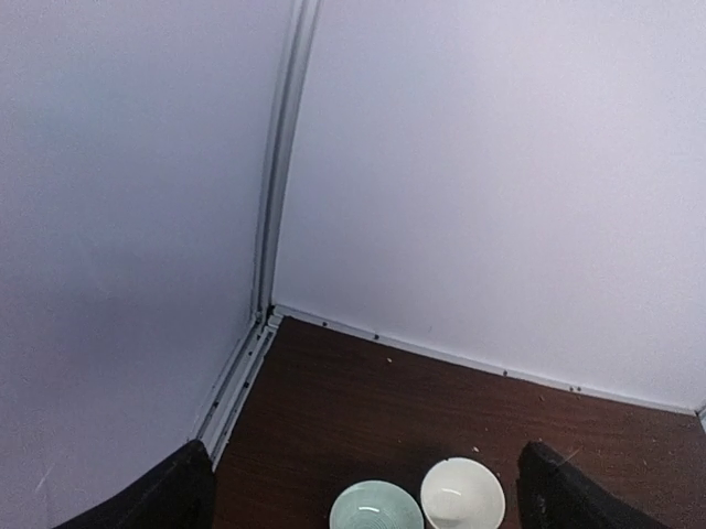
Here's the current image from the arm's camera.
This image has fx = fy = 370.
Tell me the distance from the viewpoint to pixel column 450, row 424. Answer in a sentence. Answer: The z-distance from the camera to pixel column 450, row 424 is 55.3 centimeters.
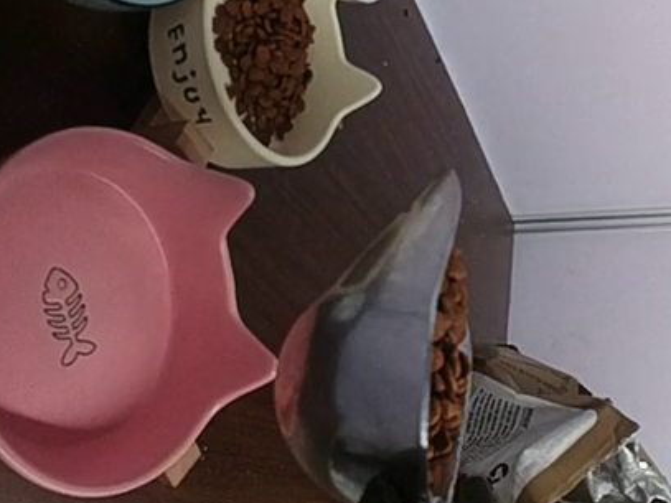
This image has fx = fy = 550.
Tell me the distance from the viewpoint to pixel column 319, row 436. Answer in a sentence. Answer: The z-distance from the camera to pixel column 319, row 436 is 10.2 centimeters.
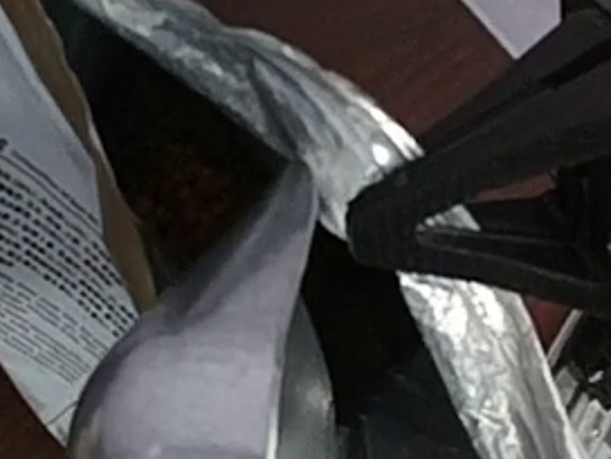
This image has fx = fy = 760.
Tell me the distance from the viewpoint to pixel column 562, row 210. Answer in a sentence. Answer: The z-distance from the camera to pixel column 562, row 210 is 18.0 centimeters.
